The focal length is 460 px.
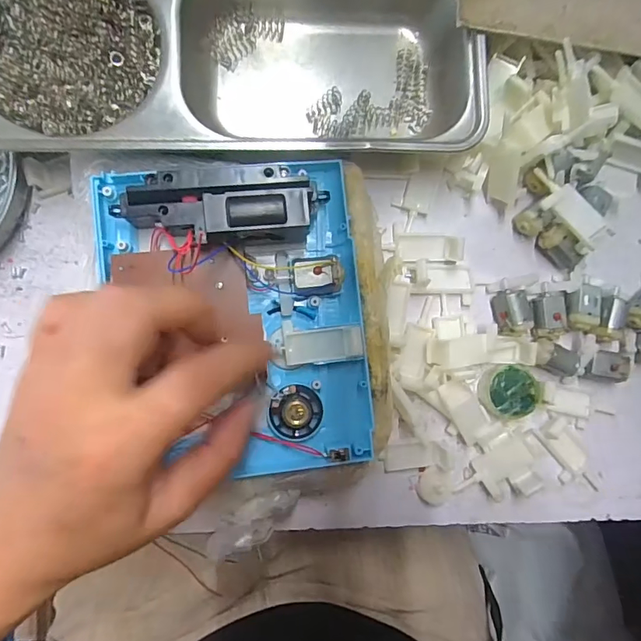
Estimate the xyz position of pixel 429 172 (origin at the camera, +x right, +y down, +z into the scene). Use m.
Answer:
(0.068, -0.093, 0.289)

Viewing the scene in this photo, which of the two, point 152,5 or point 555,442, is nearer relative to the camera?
point 152,5

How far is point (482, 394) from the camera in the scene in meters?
0.29

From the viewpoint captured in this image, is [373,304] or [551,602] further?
[551,602]

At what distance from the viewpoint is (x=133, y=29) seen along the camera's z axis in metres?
0.25

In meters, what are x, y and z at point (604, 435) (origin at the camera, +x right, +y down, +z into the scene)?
(0.188, 0.076, 0.306)

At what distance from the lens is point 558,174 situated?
28.1 cm

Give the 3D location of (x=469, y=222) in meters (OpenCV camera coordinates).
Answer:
(0.096, -0.064, 0.299)

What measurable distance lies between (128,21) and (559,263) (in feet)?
0.94

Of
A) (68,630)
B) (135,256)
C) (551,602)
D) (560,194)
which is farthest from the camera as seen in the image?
(551,602)

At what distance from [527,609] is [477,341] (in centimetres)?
55.6

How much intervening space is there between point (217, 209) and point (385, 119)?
0.13 m

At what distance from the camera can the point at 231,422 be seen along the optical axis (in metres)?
0.21

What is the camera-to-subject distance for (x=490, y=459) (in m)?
0.29

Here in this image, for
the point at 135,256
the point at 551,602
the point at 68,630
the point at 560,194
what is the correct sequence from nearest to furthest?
1. the point at 135,256
2. the point at 560,194
3. the point at 68,630
4. the point at 551,602

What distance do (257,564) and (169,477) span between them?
0.19 metres

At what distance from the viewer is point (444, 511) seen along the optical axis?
0.29 meters

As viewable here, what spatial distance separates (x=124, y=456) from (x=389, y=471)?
177mm

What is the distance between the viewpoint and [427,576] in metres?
0.37

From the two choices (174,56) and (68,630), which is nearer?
(174,56)

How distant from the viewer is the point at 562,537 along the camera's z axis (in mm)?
604

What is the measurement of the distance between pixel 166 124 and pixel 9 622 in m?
0.23

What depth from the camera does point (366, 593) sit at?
350mm
